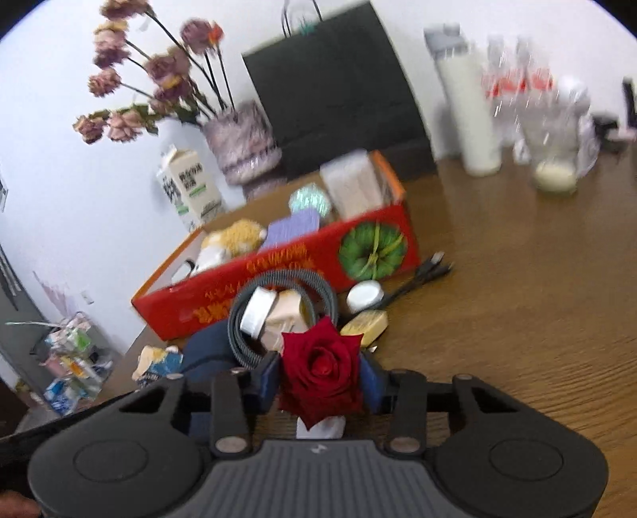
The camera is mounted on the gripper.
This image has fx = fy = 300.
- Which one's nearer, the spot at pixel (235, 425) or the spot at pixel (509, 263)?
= spot at pixel (235, 425)
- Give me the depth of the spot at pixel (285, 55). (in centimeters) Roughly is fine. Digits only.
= 39
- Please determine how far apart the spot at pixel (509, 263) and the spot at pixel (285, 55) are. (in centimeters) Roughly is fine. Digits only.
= 46
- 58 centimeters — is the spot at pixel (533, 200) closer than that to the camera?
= yep
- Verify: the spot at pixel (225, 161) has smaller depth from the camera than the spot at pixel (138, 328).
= yep
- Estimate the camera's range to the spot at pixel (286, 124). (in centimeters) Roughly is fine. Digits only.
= 46
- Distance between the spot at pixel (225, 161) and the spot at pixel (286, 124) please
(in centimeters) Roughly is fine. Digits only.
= 14
